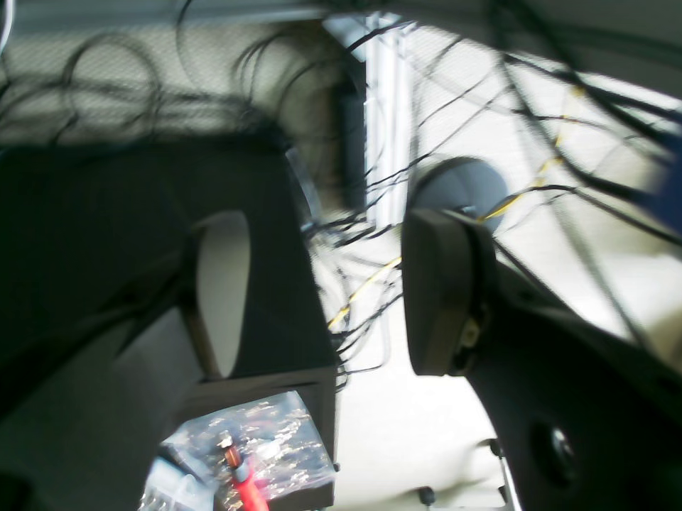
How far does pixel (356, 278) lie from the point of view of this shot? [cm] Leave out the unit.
78.1

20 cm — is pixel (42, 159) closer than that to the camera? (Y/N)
N

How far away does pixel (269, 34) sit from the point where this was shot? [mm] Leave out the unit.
552

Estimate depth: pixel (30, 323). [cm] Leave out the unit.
30.1

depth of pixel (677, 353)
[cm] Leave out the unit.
115.5

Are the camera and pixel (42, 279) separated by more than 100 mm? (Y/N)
Y

